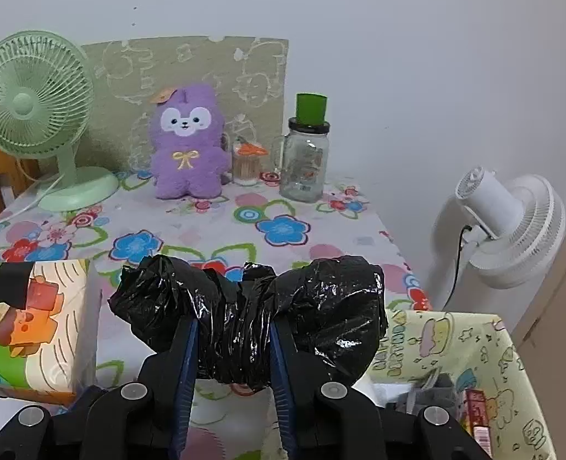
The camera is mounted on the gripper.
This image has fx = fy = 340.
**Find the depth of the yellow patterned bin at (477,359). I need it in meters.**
0.256 meters.

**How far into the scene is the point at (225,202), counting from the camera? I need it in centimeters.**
57.7 centimeters.

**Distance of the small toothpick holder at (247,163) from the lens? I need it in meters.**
0.623 meters.

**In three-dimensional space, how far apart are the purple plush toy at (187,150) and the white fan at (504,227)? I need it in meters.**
0.678 meters.

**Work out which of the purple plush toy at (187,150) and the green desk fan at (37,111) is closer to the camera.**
The green desk fan.

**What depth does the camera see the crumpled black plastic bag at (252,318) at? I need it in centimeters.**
11.0 centimeters.

